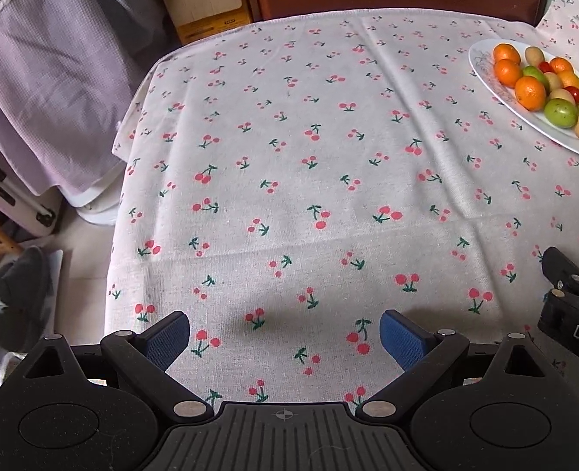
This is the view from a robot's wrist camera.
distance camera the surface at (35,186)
Close to 507 millimeters.

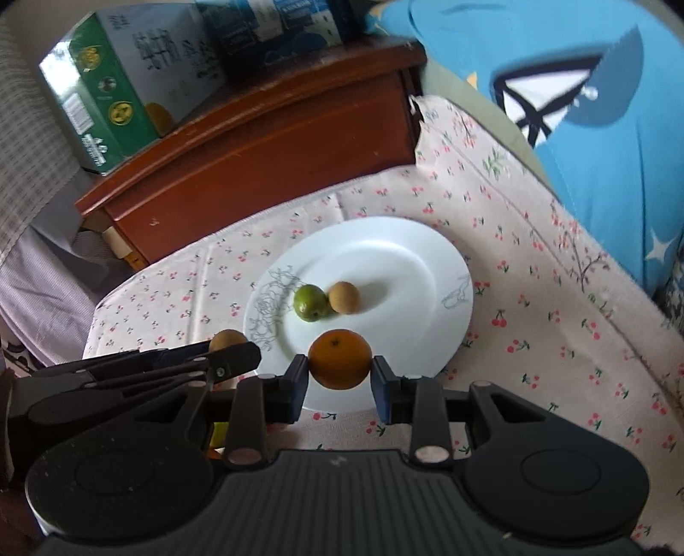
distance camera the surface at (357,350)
Close to 136 millimeters.

